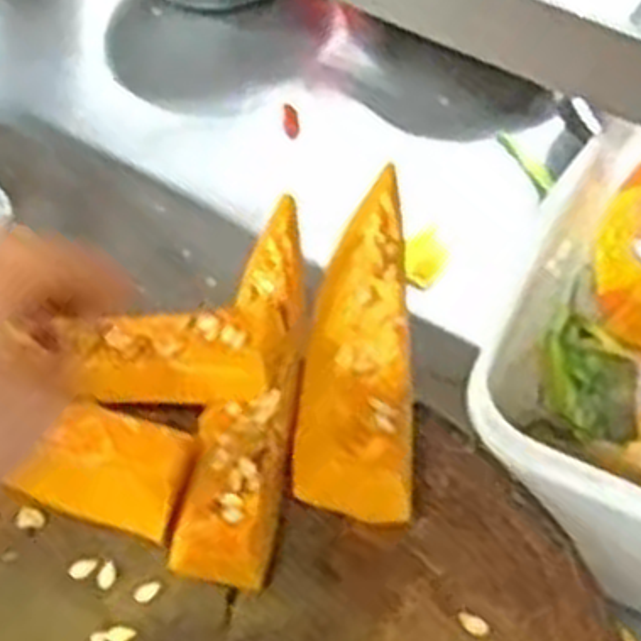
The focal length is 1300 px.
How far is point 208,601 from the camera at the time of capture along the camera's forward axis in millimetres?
548

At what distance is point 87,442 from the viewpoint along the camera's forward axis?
1.839 ft

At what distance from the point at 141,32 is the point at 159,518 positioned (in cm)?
49.6

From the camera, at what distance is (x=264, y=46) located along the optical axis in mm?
986

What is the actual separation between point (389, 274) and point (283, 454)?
4.56 inches

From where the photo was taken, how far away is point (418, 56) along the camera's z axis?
0.93m

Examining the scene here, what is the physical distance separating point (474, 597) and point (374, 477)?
6.6cm

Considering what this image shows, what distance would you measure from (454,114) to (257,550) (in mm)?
437

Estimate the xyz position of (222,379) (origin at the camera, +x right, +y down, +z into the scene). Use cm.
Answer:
(-4.4, 2.7, 57.6)

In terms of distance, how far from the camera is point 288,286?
607mm

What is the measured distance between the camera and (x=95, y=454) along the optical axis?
55.8 centimetres

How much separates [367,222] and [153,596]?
211 mm

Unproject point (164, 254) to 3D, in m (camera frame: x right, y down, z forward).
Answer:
(-0.099, -0.041, 0.820)

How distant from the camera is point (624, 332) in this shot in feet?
2.38

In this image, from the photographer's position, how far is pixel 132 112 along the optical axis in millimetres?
1037

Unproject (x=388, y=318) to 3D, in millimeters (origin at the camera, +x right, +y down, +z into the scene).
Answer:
(31, 0, 616)

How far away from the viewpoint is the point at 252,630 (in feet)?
1.77
